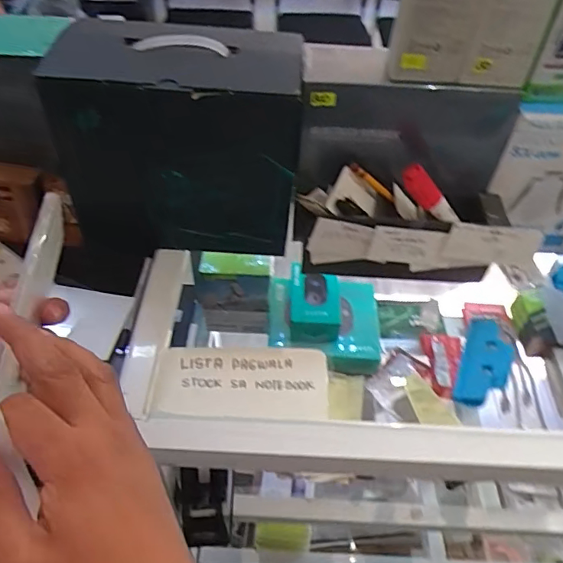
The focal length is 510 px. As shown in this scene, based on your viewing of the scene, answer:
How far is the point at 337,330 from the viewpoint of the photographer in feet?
2.568

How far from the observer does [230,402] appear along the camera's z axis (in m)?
0.483

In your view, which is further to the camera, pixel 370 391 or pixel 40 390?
pixel 370 391

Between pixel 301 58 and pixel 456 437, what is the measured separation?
38.8 cm

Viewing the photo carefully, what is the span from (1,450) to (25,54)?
0.425 metres

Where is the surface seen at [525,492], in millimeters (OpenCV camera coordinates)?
(412, 356, 862)

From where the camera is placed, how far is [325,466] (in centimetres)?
44.3

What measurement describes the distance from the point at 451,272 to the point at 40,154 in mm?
475

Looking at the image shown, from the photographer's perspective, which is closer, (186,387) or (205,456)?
(205,456)

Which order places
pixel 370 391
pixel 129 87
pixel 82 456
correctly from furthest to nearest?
pixel 370 391
pixel 129 87
pixel 82 456

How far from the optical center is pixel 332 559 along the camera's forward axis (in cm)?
83.7

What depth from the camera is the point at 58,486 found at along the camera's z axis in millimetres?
243

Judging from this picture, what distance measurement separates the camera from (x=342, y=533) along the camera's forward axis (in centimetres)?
98.5

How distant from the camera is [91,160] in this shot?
1.748 feet

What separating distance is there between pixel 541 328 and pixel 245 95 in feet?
1.982

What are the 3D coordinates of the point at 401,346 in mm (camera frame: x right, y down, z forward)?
(193, 104, 822)

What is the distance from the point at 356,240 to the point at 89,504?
36.6 centimetres

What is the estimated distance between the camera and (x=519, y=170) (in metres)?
0.519

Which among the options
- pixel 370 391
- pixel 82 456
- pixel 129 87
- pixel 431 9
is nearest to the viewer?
pixel 82 456

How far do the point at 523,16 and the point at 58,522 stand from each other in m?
0.490

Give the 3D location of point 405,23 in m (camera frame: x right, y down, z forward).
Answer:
(0.106, -0.222, 0.438)

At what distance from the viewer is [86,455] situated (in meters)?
0.256
